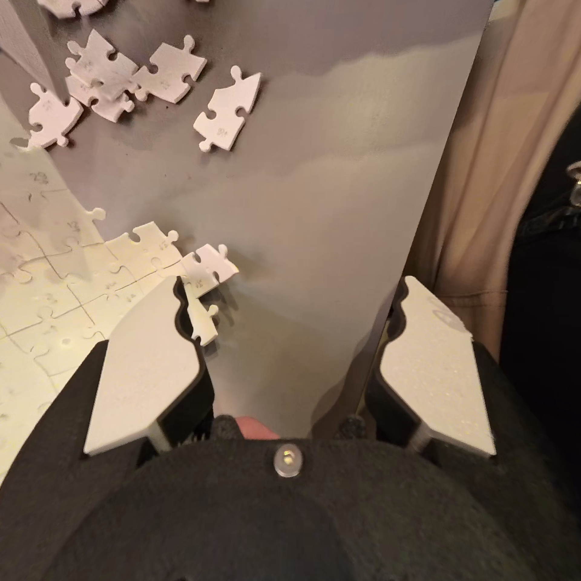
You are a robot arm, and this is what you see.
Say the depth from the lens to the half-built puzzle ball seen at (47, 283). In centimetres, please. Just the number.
10.2
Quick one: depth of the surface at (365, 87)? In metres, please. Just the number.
0.125
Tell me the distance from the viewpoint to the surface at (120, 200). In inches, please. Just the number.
5.4
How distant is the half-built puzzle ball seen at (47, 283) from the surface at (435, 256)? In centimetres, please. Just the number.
20.9
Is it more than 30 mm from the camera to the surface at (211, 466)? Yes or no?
Yes.
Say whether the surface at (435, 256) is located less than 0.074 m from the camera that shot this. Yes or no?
No.
